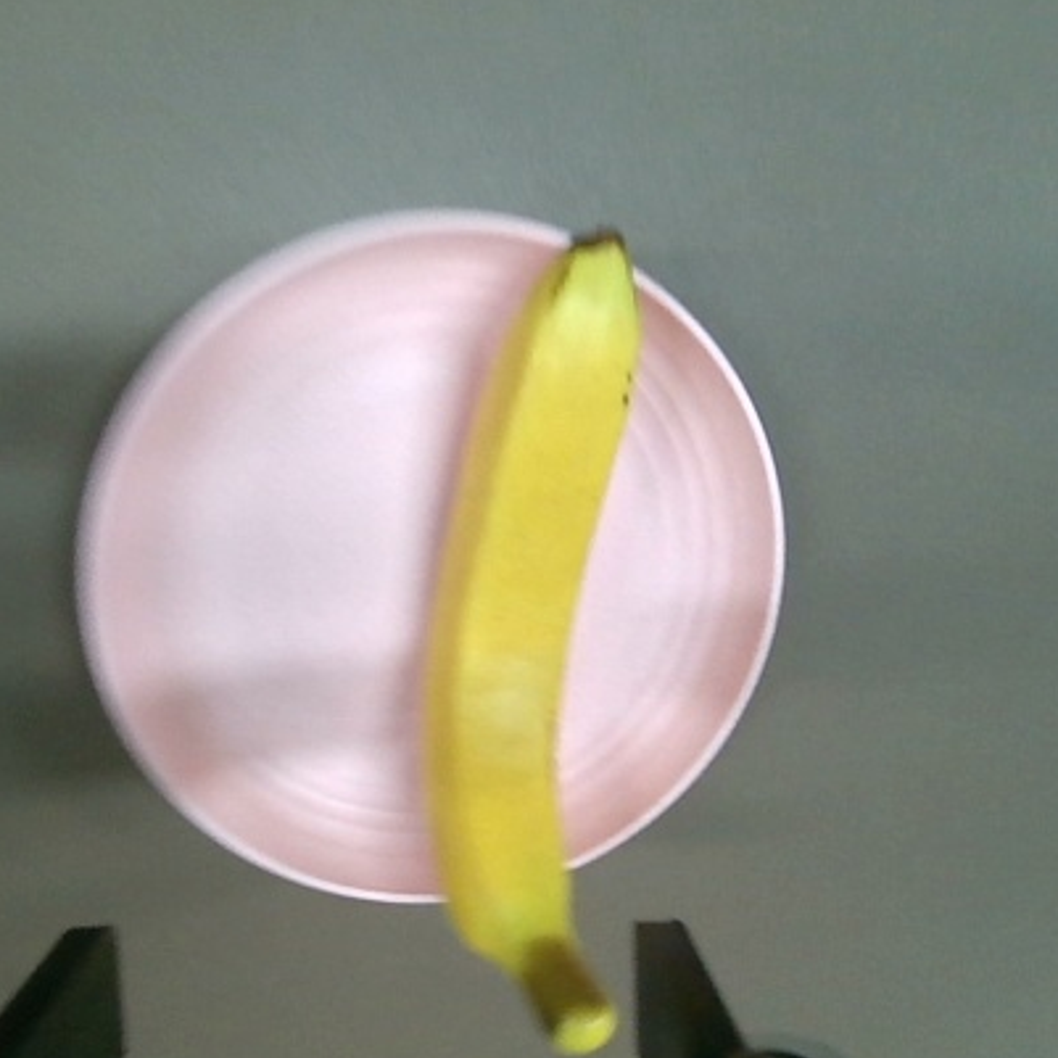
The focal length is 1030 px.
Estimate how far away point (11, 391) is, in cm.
27.6
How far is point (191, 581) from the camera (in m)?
0.288
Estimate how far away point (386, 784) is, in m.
0.315
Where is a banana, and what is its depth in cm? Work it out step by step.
Position in the image: (518, 634)
Edges: (514, 983), (542, 276)
Size in pixels = √((542 − 514)² + (983 − 276)²) = 708 px
Physical size ≈ 20.1 cm
Depth = focal length × physical size ÷ size in pixels = 1030 × 20.1 ÷ 708 = 29.2 cm
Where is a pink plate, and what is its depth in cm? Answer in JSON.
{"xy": [257, 558], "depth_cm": 29.0}
